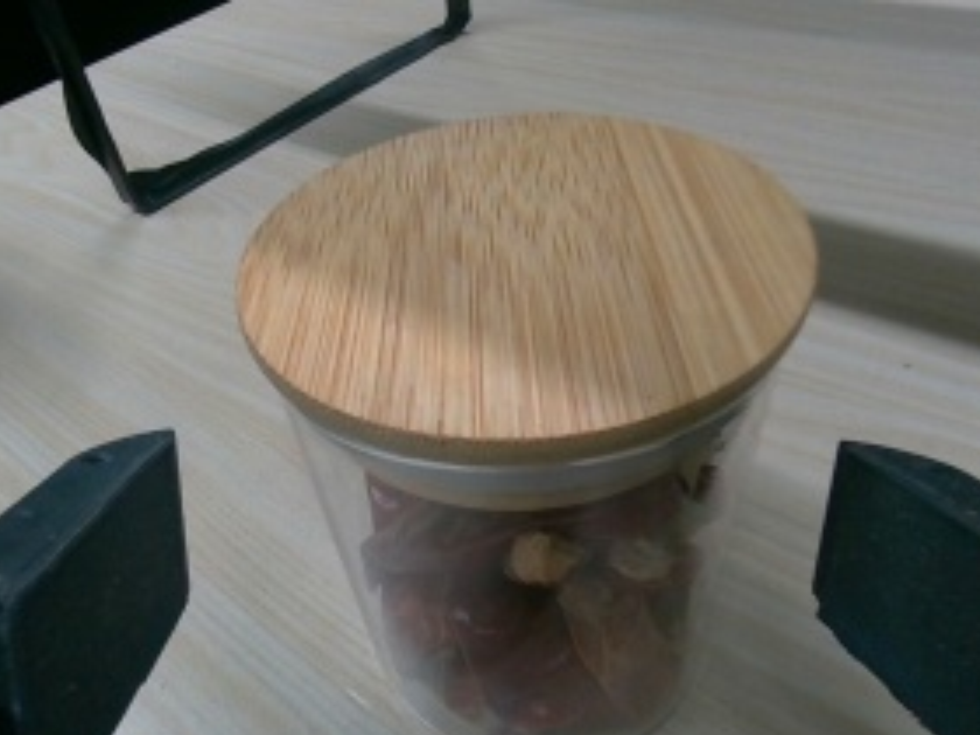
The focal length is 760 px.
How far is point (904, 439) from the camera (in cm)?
17.0
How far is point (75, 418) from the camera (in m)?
0.213
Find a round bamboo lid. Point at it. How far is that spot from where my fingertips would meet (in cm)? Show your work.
Where the fingertips would meet: pixel (488, 477), depth: about 11.2 cm
Round bamboo lid: pixel (526, 288), depth: about 8.3 cm
Ahead = object depth - fingertip depth = 8.3 - 11.2 = -2.9 cm
Right of the fingertips: about 0.2 cm
Down from the fingertips: about -2.3 cm
Distance = sqrt(ahead^2 + right^2 + down^2) = sqrt((-2.9)^2 + 0.2^2 + (-2.3)^2) = 3.7 cm
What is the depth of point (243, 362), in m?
0.220
